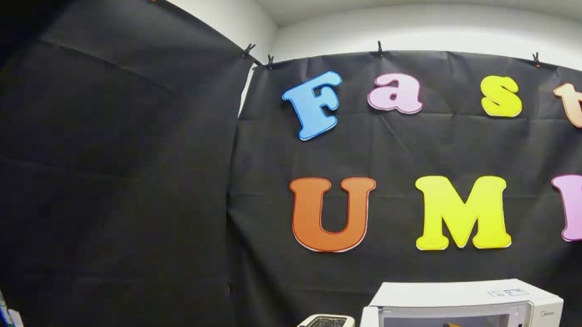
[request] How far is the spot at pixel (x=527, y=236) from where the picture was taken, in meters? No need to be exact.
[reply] It's roughly 0.56 meters from the lens.
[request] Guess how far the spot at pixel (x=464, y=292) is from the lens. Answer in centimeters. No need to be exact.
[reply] Somewhere near 38 centimeters.
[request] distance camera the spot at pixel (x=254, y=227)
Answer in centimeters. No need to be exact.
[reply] Close to 93 centimeters.
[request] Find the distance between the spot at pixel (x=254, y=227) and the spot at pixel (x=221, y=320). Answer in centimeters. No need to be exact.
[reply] Close to 40 centimeters.
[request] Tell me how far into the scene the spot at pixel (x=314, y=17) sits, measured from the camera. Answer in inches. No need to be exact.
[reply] Somewhere near 75 inches.
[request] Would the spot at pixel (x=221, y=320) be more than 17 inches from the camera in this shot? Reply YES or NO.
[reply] YES.
